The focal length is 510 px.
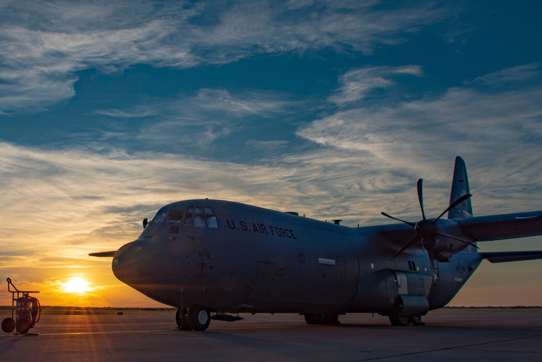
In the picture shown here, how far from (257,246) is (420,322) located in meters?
12.9

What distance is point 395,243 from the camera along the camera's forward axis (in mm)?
28413

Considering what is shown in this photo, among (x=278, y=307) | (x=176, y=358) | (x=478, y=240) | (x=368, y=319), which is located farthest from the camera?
(x=368, y=319)

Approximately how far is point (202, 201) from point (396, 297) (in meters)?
12.7

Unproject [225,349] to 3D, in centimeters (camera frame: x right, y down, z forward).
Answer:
(-104, 388, 1199)

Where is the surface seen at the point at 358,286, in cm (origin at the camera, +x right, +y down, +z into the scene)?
(431, 523, 2567)

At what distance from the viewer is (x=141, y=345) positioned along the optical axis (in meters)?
12.9

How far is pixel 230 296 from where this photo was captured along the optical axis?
1965 cm

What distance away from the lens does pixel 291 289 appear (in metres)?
22.0

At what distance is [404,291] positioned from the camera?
90.7ft

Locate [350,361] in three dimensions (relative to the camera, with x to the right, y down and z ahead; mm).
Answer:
(1483, 3353, 9723)

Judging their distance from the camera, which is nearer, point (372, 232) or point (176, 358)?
point (176, 358)

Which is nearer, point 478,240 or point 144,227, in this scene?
point 144,227

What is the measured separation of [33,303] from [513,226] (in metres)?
21.3

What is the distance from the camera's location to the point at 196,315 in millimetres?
18965

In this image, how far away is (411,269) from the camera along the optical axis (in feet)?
96.3

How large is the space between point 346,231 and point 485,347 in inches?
574

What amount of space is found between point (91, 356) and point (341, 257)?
16.0 metres

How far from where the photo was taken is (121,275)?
734 inches

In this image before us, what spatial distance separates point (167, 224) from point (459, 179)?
2380cm

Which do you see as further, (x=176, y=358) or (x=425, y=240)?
(x=425, y=240)

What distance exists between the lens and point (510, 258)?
30837 mm

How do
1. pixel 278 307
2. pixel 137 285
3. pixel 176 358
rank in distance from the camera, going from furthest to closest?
pixel 278 307 > pixel 137 285 > pixel 176 358
